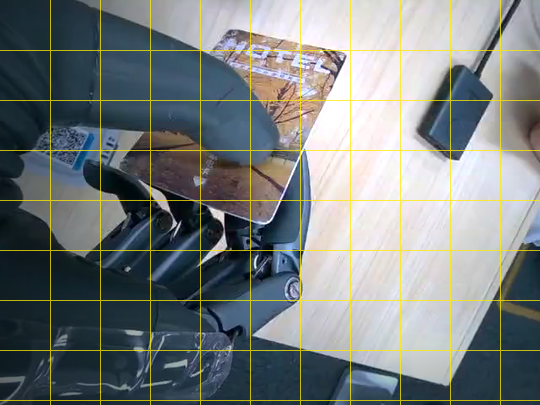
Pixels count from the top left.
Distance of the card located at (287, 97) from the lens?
Approx. 13.8 cm.
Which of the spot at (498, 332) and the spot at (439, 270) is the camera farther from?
The spot at (498, 332).
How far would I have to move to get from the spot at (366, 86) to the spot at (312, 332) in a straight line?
Approx. 22.0 cm.
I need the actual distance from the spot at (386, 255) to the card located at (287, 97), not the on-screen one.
Approx. 25.1 cm.
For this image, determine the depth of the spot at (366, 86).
Approx. 29.8 cm.
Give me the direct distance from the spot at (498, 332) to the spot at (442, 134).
Approx. 189.4 cm.
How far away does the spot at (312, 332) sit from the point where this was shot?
Approx. 33.1 cm.
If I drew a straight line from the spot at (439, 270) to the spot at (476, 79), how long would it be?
Approx. 19.1 cm.
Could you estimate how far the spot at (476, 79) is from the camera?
Approx. 32.7 cm.
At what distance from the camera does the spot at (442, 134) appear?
Approx. 32.4 cm.
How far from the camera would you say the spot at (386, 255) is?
Approx. 34.8 cm.
